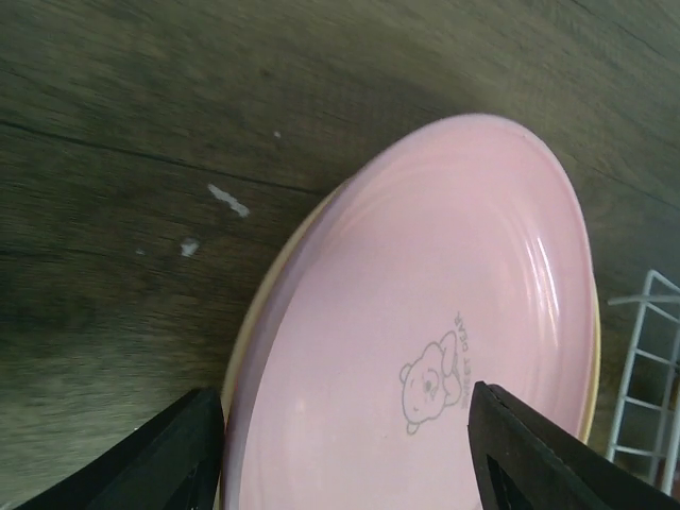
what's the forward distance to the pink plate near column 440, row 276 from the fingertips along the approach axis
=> The forward distance from the fingertips along the tool axis to the pink plate near column 440, row 276 is 7.8 centimetres.
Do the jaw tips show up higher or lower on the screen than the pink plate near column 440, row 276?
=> In the 2D image, the jaw tips appear lower than the pink plate near column 440, row 276.
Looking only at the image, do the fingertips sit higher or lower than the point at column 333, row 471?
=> The fingertips are higher in the image.
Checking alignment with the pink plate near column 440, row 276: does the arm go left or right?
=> To grasp the pink plate near column 440, row 276, the jaws have to slide right.
